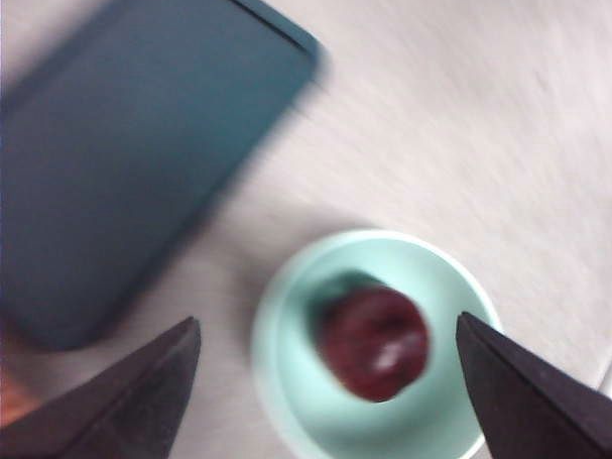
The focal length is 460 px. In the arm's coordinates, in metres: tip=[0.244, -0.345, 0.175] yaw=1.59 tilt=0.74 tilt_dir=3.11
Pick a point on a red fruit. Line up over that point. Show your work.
Red fruit: at (373, 333)
Spot straight below the gripper: (323, 364)
Gap right in the image ≈ 0.024 m
Gap up in the image ≈ 0.013 m
Image right, in the arm's axes = (cos(yaw), sin(yaw)) = (cos(1.59), sin(1.59)) = (-0.019, 1.000)
Image up, in the arm's axes = (-sin(yaw), cos(yaw)) = (-1.000, -0.019)
Move = gap right * image right + gap up * image up = 0.024 * (-0.019, 1.000) + 0.013 * (-1.000, -0.019) = (-0.013, 0.024) m
Target = tip + move = (0.244, -0.345) + (-0.013, 0.024) = (0.231, -0.321) m
Length of the move = sqrt((-0.013)^2 + 0.024^2) = 0.027 m
Lined up to begin with (within 0.02 m)? 0.027 >= 0.02, so no
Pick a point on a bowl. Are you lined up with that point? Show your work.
Bowl: at (341, 424)
Spot straight below the gripper: (323, 364)
Gap right in the image ≈ 0.011 m
Gap up in the image ≈ -0.029 m
Image right, in the arm's axes = (cos(yaw), sin(yaw)) = (cos(1.59), sin(1.59)) = (-0.019, 1.000)
Image up, in the arm's axes = (-sin(yaw), cos(yaw)) = (-1.000, -0.019)
Move = gap right * image right + gap up * image up = 0.011 * (-0.019, 1.000) + (-0.029) * (-1.000, -0.019) = (0.029, 0.012) m
Target = tip + move = (0.244, -0.345) + (0.029, 0.012) = (0.273, -0.333) m
Length of the move = sqrt(0.029^2 + 0.012^2) = 0.031 m
Lined up (within 0.02 m)? 0.031 >= 0.02, so no
